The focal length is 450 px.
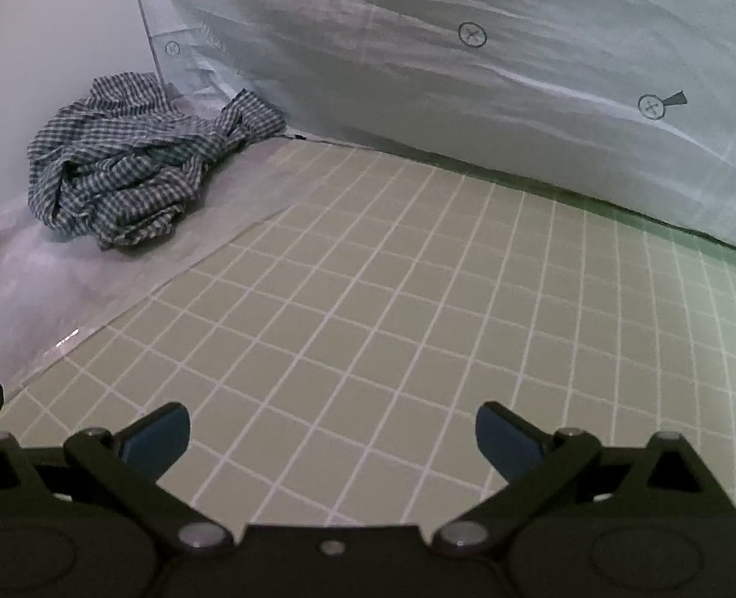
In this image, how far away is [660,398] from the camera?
0.921ft

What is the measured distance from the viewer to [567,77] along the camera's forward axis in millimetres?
356

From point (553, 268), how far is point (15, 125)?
673mm

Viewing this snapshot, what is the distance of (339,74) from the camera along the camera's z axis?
0.490m

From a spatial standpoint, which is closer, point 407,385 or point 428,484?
point 428,484

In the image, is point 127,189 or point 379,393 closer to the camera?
point 379,393

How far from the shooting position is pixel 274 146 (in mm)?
582

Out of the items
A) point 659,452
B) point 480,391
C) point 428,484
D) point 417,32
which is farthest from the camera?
point 417,32

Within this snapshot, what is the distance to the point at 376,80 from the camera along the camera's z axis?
471 mm

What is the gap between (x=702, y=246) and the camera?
1.314ft

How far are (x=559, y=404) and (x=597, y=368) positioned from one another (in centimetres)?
5.0

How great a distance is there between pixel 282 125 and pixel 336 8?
210mm

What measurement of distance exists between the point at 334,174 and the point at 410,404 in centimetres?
31.6

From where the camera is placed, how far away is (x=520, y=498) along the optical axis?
6.5cm

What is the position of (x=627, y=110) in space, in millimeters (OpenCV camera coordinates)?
(246, -174, 345)

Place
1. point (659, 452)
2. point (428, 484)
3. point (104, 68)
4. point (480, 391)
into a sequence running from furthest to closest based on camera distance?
1. point (104, 68)
2. point (480, 391)
3. point (428, 484)
4. point (659, 452)

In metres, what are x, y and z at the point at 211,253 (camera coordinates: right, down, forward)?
(-0.149, -0.043, 0.413)

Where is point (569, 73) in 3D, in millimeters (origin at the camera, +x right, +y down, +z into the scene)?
(191, -207, 352)

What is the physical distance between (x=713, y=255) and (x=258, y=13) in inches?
24.17

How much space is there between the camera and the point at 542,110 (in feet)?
1.299

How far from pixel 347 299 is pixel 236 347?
9.7cm

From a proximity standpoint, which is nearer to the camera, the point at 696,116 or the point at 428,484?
the point at 428,484

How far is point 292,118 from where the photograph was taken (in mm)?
586
